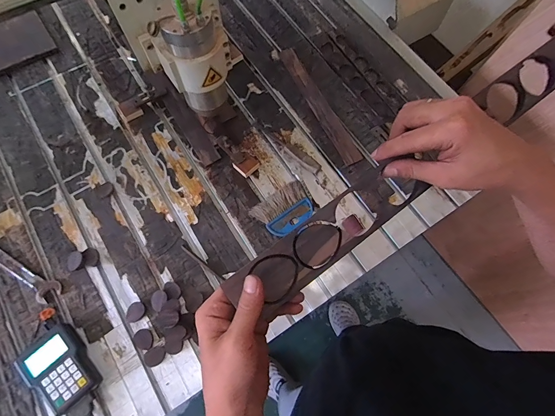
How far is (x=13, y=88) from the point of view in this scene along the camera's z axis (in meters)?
0.905

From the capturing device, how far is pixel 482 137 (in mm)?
264

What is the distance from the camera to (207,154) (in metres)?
0.832

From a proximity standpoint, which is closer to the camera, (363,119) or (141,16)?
(141,16)

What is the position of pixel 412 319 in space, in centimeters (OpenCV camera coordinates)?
(60.2, 49.6, 140.3)

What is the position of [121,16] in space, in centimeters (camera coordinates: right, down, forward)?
(-27.9, -34.4, 57.9)

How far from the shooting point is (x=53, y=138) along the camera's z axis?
2.789ft

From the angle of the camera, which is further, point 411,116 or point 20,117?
point 20,117

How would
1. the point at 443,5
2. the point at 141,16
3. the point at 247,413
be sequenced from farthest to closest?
the point at 443,5 > the point at 141,16 > the point at 247,413

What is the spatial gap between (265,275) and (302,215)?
49.4cm

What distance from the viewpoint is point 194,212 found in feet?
2.570

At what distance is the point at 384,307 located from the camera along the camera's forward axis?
4.665 ft

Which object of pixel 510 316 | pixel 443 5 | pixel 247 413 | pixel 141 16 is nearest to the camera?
pixel 247 413

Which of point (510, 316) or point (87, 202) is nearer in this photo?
point (87, 202)

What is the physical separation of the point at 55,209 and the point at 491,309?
165.9 centimetres

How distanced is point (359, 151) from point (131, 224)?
600 mm

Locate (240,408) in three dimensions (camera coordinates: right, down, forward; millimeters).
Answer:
(-30, 168, 267)

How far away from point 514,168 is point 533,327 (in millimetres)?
1412

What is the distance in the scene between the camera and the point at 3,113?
0.878 metres

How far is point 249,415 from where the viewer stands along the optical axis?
27.8 centimetres

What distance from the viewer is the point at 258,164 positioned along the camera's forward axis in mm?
829

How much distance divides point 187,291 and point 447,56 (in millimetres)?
1861

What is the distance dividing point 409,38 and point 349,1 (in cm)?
23.4
